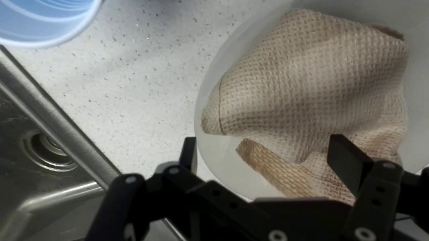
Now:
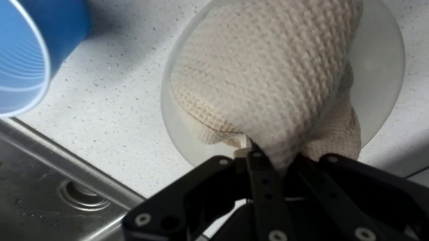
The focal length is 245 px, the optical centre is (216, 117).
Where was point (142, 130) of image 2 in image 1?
[148, 104]
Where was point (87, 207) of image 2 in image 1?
[48, 165]
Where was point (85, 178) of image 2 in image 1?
[64, 138]
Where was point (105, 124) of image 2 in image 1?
[108, 86]
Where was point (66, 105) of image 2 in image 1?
[71, 51]
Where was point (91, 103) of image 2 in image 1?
[101, 58]
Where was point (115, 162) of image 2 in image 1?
[105, 130]
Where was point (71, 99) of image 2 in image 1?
[79, 46]
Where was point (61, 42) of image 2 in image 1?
out of view
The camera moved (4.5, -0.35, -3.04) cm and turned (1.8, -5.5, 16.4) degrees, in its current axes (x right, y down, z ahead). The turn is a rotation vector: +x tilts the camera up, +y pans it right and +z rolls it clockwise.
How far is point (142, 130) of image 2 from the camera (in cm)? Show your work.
Same point in image 1: (148, 104)
Lens distortion: small
With the camera's turn undone = (148, 104) rotated by (-1.8, 5.5, -16.4) degrees = (173, 128)
Disparity in x = 173 - 142 = 31 px
Pixels from centre = 173 - 216 = -43 px
Depth = (focal length * move right - pixels from centre * move ahead) / disparity = (245 * 4.5 - (-43) * (-3.04)) / 31 = (1102.5 - 130.72) / 31 = 971.78 / 31 = 31.3 cm
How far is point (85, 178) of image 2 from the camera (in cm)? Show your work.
Same point in image 1: (64, 138)
Lens distortion: small
With the camera's turn undone = (64, 138) rotated by (-1.8, 5.5, -16.4) degrees = (106, 181)
Disparity in x = 106 - 85 = 21 px
Pixels from centre = 106 - 216 = -110 px
Depth = (focal length * move right - pixels from centre * move ahead) / disparity = (245 * 4.5 - (-110) * (-3.04)) / 21 = (1102.5 - 334.4) / 21 = 768.1 / 21 = 36.6 cm
